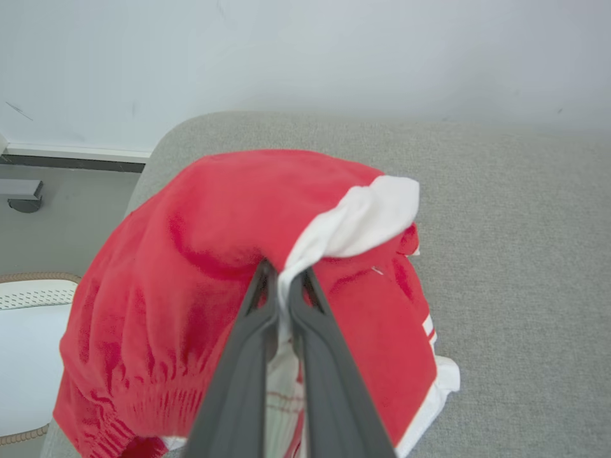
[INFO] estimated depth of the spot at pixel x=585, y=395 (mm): 212
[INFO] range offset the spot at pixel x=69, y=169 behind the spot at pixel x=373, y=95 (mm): 123
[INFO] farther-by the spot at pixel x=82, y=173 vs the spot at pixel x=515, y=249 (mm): 375
